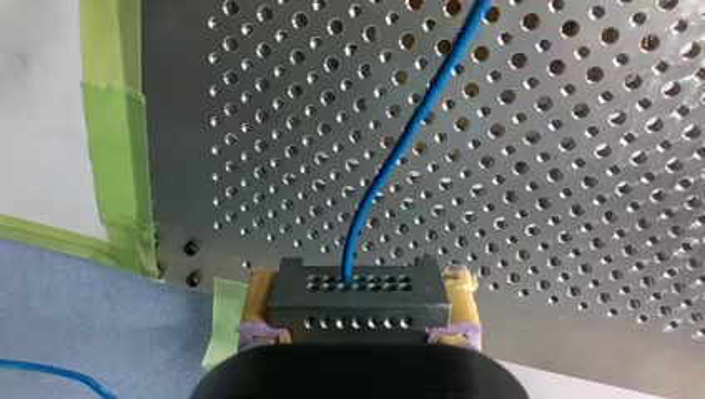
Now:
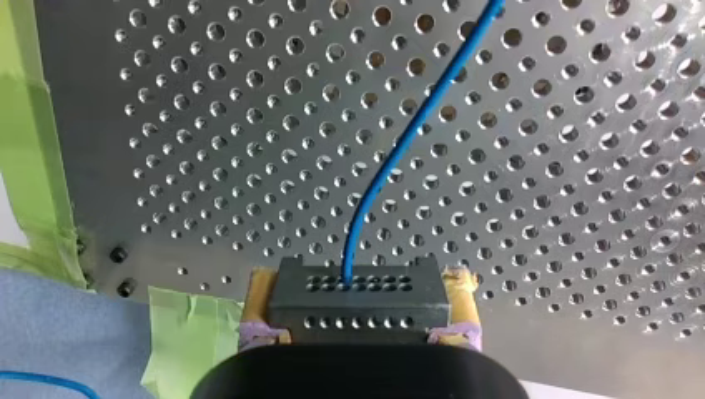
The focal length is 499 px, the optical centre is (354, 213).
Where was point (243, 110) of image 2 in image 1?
[315, 124]
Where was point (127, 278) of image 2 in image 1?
[195, 269]
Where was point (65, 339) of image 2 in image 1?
[130, 325]
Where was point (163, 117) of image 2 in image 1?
[244, 128]
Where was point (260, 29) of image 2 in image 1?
[336, 55]
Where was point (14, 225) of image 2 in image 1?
[97, 220]
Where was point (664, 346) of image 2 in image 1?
[682, 344]
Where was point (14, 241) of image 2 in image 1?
[94, 234]
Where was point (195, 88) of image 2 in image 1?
[274, 104]
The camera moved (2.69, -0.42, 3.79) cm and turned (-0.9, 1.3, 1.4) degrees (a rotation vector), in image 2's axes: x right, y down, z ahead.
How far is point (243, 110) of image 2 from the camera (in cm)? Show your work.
Match in image 1: (315, 124)
Lens distortion: small
Corrected for the turn = (315, 124) rotated by (0.9, -1.3, -1.4) degrees = (301, 117)
Disparity in x = 301 - 243 = 58 px
Pixels from centre = 301 - 354 = -53 px
Depth = (focal length * move right - pixels from centre * move ahead) / disparity = (499 * 2.69 - (-53) * 3.79) / 58 = (1342.31 - (-200.87)) / 58 = 1543.18 / 58 = 26.6 cm
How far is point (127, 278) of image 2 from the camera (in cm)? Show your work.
Match in image 1: (195, 269)
Lens distortion: small
Corrected for the turn = (195, 269) rotated by (0.9, -1.3, -1.4) degrees = (184, 265)
Disparity in x = 184 - 127 = 57 px
Pixels from centre = 184 - 354 = -170 px
Depth = (focal length * move right - pixels from centre * move ahead) / disparity = (499 * 2.69 - (-170) * 3.79) / 57 = (1342.31 - (-644.3)) / 57 = 1986.61 / 57 = 34.9 cm
